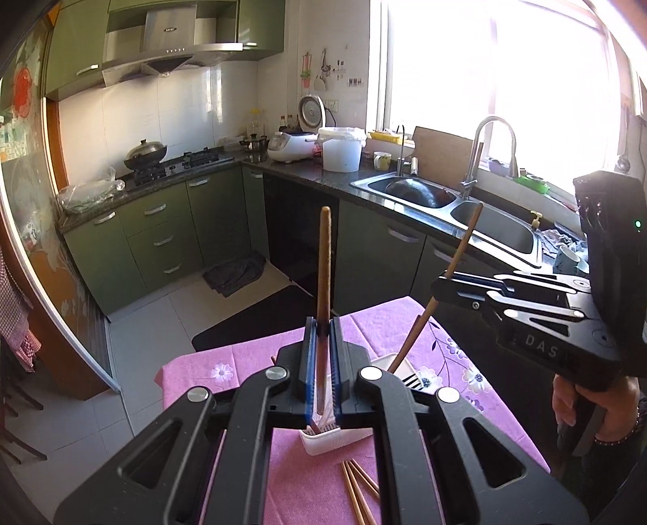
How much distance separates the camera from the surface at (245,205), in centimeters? Approximately 169.2 centimeters
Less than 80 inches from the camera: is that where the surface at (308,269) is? Yes
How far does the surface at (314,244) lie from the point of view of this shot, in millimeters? Approximately 1279 millimeters
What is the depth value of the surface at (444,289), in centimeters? Approximately 16.2 centimeters
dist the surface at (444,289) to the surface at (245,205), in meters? Approximately 1.711 meters
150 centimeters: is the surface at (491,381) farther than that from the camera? No
